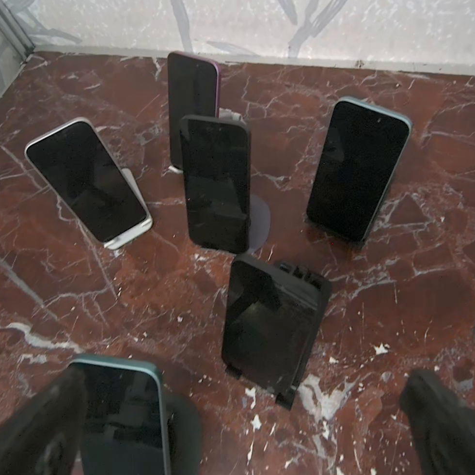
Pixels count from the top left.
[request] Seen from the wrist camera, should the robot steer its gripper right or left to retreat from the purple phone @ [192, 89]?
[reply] Right
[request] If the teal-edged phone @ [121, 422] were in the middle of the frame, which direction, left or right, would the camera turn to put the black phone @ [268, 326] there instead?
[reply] Right
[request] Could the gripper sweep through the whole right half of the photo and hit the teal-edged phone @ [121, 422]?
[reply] No
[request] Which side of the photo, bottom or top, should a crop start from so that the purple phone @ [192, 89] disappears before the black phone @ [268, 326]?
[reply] Top
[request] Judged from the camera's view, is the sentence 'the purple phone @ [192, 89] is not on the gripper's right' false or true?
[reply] True
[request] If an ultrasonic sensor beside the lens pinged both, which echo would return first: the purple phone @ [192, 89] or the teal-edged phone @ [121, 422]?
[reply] The teal-edged phone
